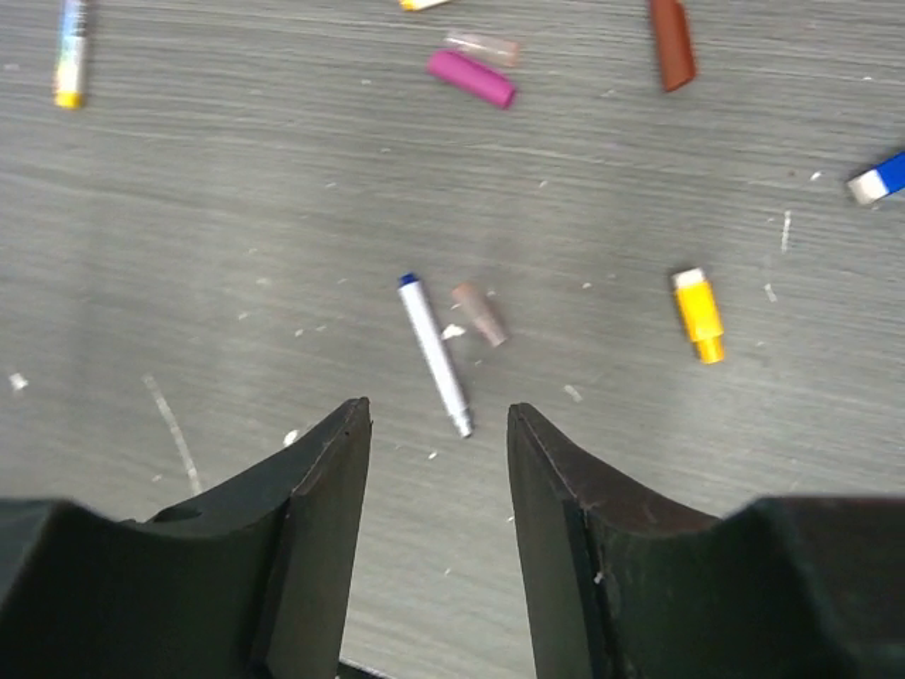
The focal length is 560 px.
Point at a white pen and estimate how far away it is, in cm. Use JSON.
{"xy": [410, 286], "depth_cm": 26.9}
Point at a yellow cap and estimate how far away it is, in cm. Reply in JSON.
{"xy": [71, 99], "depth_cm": 30.8}
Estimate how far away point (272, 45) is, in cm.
28.5
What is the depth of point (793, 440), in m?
0.24
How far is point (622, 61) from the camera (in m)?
0.25
